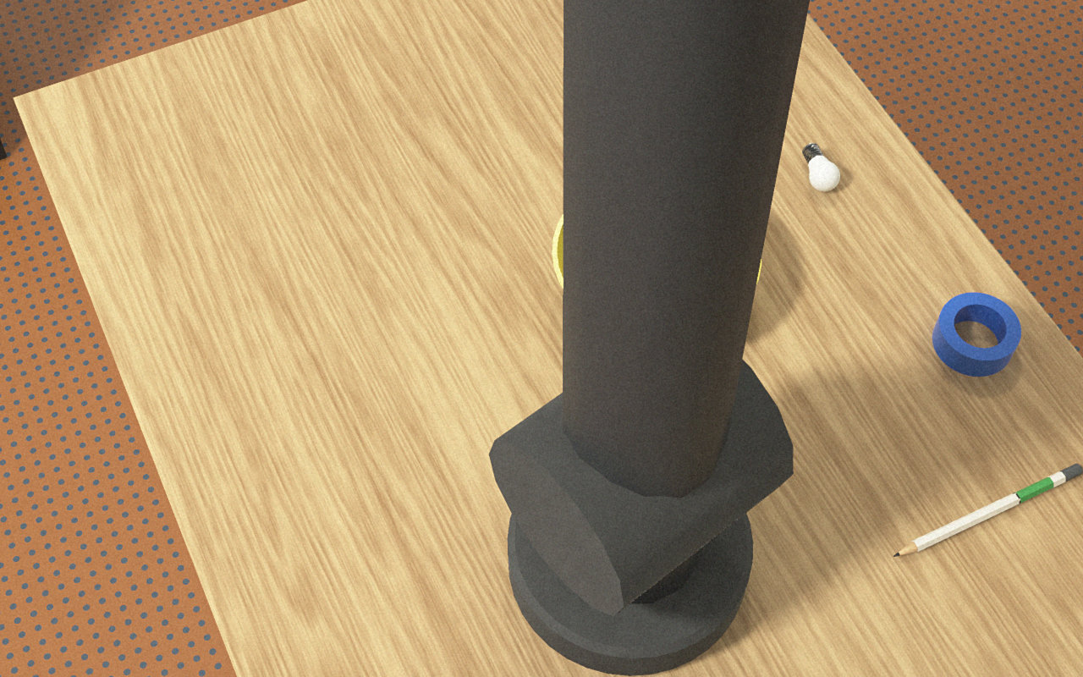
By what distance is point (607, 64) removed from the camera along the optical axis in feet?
1.517

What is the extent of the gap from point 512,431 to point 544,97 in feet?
1.236

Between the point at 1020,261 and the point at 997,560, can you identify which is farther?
the point at 1020,261

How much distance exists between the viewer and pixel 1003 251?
182.6 cm

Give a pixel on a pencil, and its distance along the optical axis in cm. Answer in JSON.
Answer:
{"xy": [992, 509], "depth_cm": 85.3}

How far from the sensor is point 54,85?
3.382ft

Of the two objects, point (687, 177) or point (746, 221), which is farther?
point (746, 221)

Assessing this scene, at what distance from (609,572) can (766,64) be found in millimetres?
301

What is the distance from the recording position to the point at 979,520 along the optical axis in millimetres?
851

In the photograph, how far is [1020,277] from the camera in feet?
5.924

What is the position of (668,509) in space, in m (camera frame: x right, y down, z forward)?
(0.059, 0.079, 0.688)

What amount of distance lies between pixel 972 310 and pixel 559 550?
343 mm

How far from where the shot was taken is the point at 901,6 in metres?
2.050

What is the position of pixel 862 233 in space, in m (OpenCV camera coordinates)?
(0.210, -0.069, 0.967)

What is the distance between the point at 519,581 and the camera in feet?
2.623

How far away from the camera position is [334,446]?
0.880 meters

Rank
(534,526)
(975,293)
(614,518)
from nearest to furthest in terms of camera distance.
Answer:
(614,518) → (534,526) → (975,293)

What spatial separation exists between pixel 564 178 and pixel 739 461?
21.9 cm
